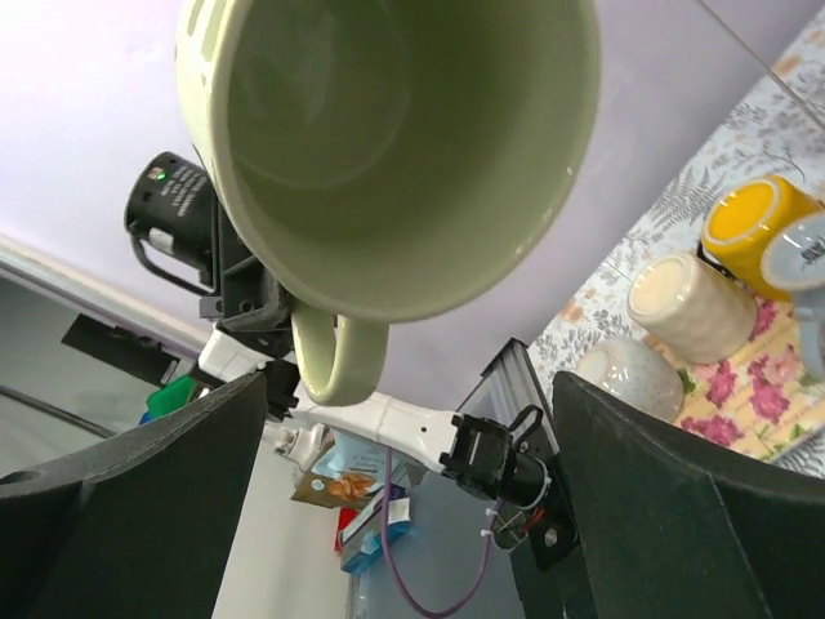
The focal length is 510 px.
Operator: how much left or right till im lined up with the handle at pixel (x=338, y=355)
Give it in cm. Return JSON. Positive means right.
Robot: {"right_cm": -1.8}
